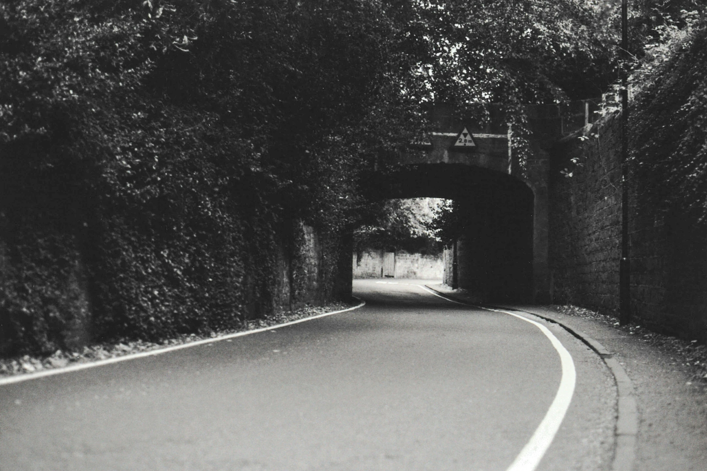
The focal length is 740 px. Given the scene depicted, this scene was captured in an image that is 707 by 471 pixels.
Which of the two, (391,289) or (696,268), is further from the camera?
(391,289)

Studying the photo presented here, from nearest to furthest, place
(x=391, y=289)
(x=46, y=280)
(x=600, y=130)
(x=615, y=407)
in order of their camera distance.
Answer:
(x=615, y=407) → (x=46, y=280) → (x=600, y=130) → (x=391, y=289)

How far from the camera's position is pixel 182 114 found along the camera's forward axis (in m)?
10.4

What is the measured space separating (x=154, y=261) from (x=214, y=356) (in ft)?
5.46

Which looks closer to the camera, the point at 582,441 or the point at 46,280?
the point at 582,441

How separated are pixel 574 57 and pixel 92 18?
15.7m

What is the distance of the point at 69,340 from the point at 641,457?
231 inches

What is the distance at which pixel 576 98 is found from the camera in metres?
23.9

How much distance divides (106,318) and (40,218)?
1561 mm

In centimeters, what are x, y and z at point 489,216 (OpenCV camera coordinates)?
(525, -73, 2839)

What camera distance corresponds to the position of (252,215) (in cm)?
1303

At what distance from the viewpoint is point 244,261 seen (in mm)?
12891

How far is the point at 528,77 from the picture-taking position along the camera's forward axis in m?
20.9

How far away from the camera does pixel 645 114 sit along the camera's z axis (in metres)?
11.9

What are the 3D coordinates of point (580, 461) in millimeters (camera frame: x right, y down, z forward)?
(1430, 1423, 4637)

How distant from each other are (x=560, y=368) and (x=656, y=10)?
13.1 metres

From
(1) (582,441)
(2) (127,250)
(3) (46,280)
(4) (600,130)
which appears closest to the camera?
(1) (582,441)

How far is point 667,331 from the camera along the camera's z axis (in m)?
11.7

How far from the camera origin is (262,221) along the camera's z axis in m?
13.5

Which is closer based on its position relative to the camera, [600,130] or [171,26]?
[171,26]

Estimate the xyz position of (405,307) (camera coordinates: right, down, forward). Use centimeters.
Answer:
(153, 210, 2161)

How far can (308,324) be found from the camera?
44.6 ft

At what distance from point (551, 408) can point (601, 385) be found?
4.85 ft
